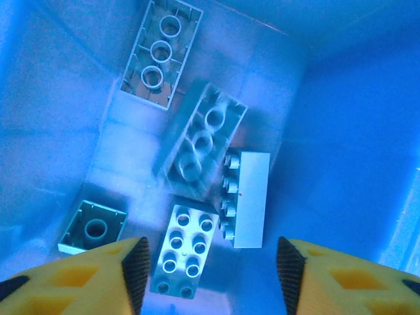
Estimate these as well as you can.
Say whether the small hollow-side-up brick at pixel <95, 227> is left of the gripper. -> yes
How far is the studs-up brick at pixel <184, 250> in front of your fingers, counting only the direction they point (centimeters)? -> 5.7
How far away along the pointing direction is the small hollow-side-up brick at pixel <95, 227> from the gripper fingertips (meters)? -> 0.057
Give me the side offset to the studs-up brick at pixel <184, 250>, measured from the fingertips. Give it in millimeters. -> 19 left
